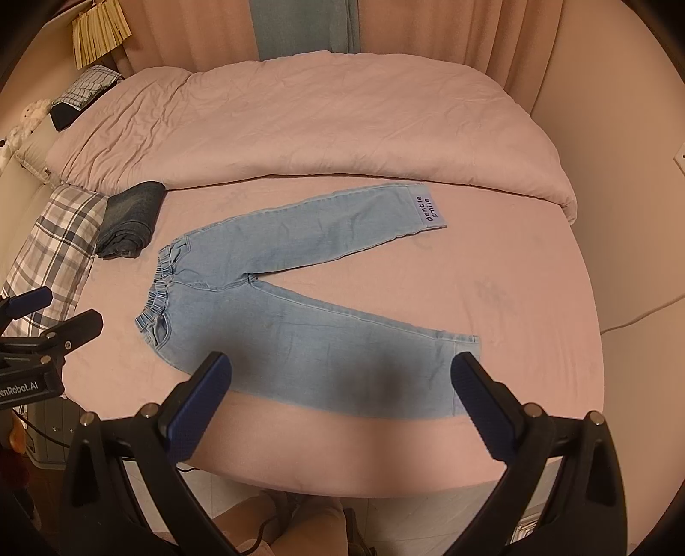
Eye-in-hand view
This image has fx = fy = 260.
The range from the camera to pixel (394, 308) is 45 cm.
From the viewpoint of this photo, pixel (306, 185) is 58 cm away.
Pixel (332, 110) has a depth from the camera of 63 cm.
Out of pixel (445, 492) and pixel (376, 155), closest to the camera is pixel (445, 492).
